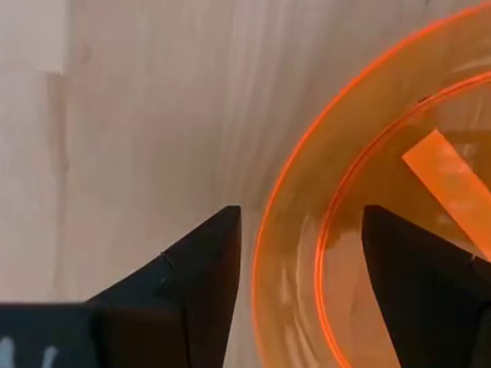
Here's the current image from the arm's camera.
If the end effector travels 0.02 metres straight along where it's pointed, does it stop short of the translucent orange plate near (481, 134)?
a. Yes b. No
b. No
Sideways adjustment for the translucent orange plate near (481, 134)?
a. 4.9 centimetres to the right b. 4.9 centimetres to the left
a. 4.9 centimetres to the right
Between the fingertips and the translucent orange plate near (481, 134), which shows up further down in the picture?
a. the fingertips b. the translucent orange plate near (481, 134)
a. the fingertips
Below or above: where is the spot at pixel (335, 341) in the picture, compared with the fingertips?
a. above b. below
b. below
